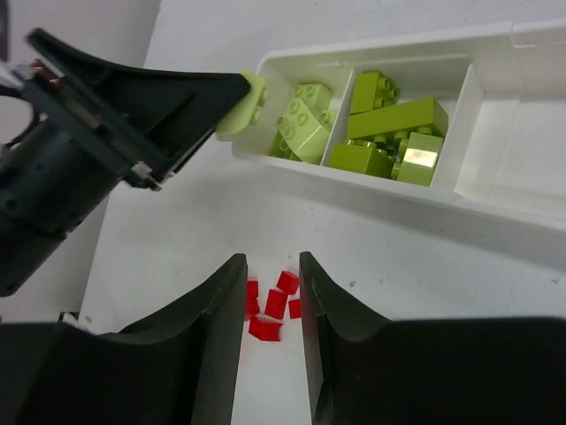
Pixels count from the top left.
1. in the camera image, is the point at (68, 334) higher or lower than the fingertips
Lower
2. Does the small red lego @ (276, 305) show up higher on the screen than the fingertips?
No
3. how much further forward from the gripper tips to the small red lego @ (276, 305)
Approximately 5.7 cm
